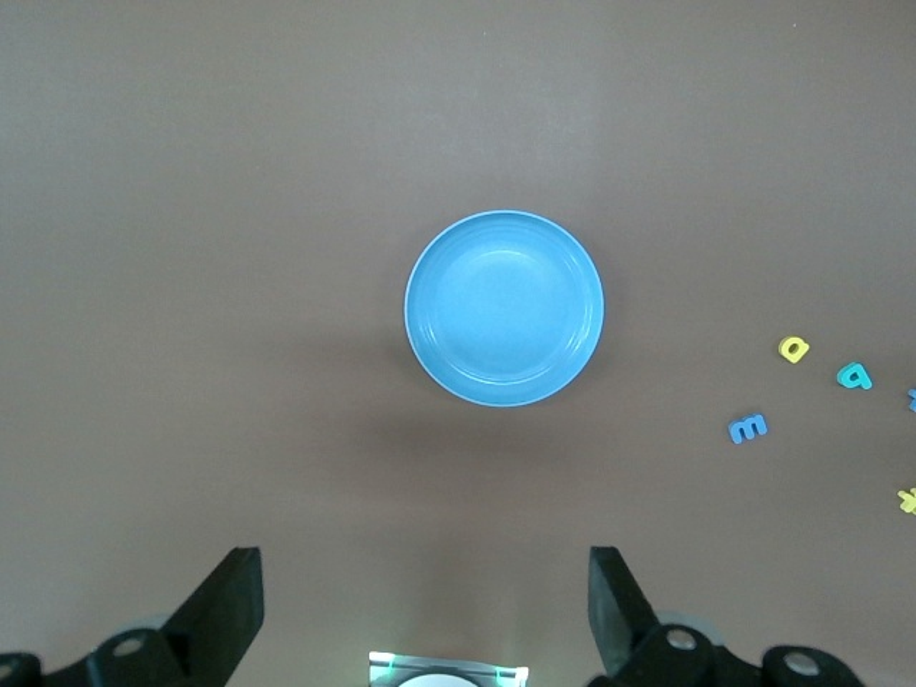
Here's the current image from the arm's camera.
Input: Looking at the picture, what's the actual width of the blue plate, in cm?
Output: about 19.6 centimeters
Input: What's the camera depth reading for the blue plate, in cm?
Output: about 56.7 centimeters
